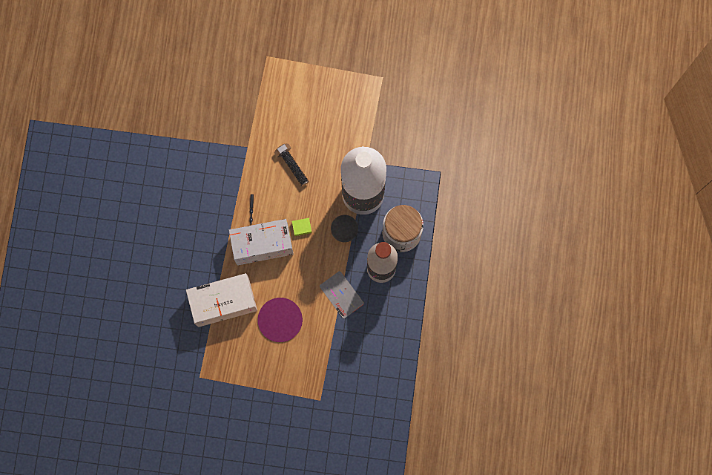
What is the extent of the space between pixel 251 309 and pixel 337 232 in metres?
0.235

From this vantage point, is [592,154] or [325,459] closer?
[325,459]

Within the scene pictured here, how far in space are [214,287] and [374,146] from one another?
1072mm

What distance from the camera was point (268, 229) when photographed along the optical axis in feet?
9.177

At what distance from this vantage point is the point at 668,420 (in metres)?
3.607

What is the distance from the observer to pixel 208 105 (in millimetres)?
3759

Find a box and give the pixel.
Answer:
(221,300)

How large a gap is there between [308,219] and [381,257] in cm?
28.4

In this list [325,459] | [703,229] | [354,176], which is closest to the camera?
[354,176]

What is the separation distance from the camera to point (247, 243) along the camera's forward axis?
2792 millimetres

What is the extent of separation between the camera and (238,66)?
3.779m

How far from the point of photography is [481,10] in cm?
380.5

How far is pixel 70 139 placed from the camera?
2910 mm

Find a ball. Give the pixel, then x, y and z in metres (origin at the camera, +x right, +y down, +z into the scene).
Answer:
(344,228), at (-0.023, -0.019, 2.817)

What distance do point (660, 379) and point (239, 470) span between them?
1.334 meters

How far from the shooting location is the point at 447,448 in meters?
3.595

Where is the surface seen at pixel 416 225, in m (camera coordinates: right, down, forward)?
(0.121, -0.024, 2.759)

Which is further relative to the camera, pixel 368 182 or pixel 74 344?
pixel 74 344

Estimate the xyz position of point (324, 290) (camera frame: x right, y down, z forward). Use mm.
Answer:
(-65, 109, 2851)
